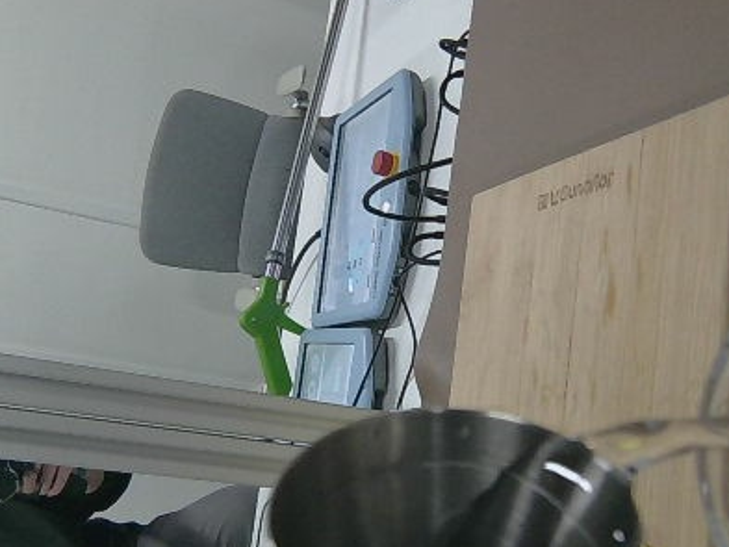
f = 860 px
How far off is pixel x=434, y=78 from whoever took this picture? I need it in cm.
~100 cm
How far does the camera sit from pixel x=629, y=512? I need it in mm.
~172 mm
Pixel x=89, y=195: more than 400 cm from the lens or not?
No
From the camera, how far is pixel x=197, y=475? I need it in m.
~0.55 m
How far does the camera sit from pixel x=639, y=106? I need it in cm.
~49 cm
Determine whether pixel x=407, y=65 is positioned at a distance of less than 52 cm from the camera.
No
